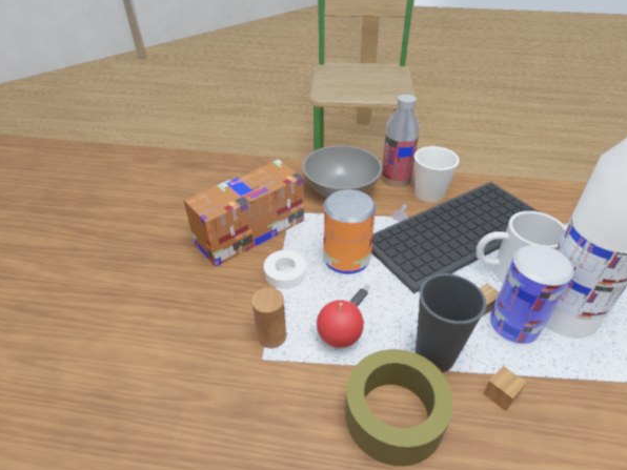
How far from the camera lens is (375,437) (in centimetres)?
44.4

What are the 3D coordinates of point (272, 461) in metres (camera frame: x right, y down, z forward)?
(-0.043, 0.241, 0.474)

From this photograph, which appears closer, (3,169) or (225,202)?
(225,202)

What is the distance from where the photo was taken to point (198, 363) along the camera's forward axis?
0.565 meters

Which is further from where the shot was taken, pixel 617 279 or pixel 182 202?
pixel 182 202

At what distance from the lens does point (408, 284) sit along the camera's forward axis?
2.117 ft

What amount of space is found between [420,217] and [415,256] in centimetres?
9.7

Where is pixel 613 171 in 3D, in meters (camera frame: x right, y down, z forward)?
(0.307, -0.064, 0.455)

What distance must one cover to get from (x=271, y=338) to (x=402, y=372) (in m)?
0.165

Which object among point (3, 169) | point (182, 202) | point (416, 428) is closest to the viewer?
point (416, 428)

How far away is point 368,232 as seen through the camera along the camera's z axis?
2.068ft

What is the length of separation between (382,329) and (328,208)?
180 mm

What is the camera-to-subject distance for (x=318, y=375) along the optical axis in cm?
55.0

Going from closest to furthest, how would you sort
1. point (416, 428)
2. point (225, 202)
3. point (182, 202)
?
point (416, 428)
point (225, 202)
point (182, 202)

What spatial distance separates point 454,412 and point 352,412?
0.133 m

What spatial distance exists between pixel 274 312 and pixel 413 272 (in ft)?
0.764

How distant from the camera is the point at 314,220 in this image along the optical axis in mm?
775

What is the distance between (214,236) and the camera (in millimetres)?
654

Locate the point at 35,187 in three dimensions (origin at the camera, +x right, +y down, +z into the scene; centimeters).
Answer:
(-52.9, -9.0, 85.7)

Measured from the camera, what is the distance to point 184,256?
712 millimetres

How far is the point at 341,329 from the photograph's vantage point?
21.34 inches

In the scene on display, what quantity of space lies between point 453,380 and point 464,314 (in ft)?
0.272

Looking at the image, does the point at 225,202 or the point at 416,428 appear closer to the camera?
the point at 416,428
